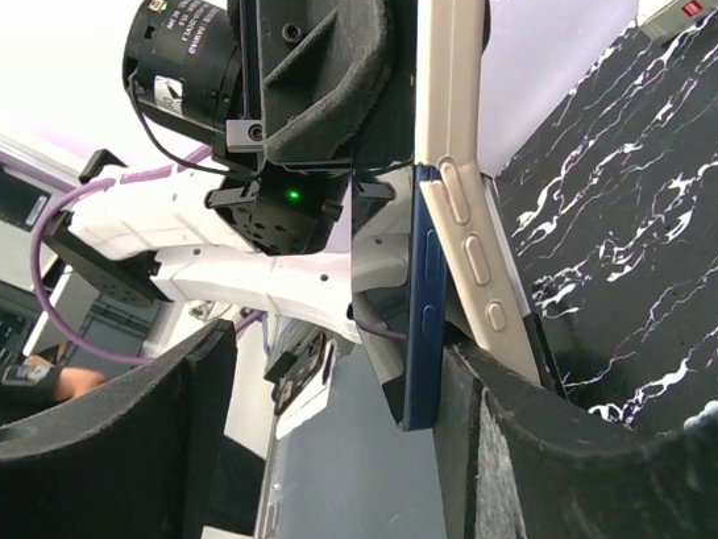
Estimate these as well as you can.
Prompt: What's the z-distance of the point at <568, 94> from the camera?
A) 139 centimeters B) 94 centimeters C) 206 centimeters D) 63 centimeters
Response: D

Prompt: Depth estimate for the point at <136, 493>, please.
A) 39 centimeters B) 8 centimeters C) 86 centimeters D) 18 centimeters
Response: B

Prompt: From the viewpoint of this shot, is the point at <476, 489> under 6.4 centimeters away?
A) Yes B) No
Response: B

Prompt: Estimate the distance that separates the point at <598, 359> and the point at <476, 489>.
A) 36 centimeters B) 76 centimeters
Response: A

Prompt: Please report the distance between the lens and the point at <268, 492>.
A) 89 centimeters B) 47 centimeters
Response: A

Prompt: For the log: distance between the point at <136, 493> and the point at <268, 492>?
A) 87 centimeters B) 161 centimeters C) 298 centimeters D) 552 centimeters
Response: A

Prompt: Estimate the camera's range to the point at <598, 359>.
A) 42 centimeters B) 85 centimeters
Response: A

